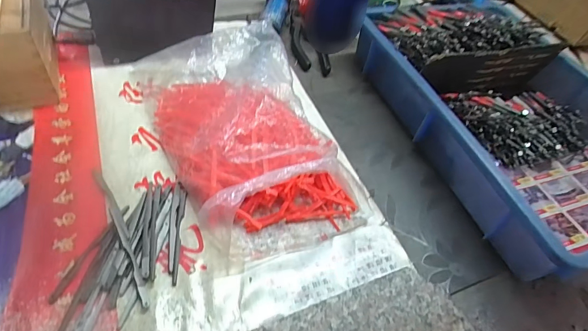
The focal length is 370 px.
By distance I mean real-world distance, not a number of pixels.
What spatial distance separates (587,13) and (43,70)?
91.9 centimetres

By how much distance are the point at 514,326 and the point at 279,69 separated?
0.369m

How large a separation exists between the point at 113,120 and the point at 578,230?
56.8cm

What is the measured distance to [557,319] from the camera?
1.199 ft

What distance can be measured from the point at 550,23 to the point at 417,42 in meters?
0.482

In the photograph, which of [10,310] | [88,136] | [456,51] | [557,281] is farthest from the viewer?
[456,51]

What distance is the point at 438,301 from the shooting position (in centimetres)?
33.1

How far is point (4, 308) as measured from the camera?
11.81 inches

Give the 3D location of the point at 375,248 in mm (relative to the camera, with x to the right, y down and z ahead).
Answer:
(85, 86, 385)

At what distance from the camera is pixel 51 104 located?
45.1 cm

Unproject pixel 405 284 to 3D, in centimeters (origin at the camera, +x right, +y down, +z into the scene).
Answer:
(10.2, 10.9, 33.8)

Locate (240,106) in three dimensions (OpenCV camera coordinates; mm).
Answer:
(-59, -65, 409)

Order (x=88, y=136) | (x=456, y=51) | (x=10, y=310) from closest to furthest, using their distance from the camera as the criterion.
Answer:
1. (x=10, y=310)
2. (x=88, y=136)
3. (x=456, y=51)

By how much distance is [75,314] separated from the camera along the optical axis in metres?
0.305

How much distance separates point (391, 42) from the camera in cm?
51.2

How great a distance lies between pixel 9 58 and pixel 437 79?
497 millimetres

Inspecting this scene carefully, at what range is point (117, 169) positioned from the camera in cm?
40.7

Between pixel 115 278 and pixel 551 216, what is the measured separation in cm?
48.5

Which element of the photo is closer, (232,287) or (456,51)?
(232,287)

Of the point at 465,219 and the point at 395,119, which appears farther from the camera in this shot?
the point at 395,119

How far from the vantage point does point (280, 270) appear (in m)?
0.355

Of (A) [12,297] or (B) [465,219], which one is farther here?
(B) [465,219]

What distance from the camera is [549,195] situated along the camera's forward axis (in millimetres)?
472
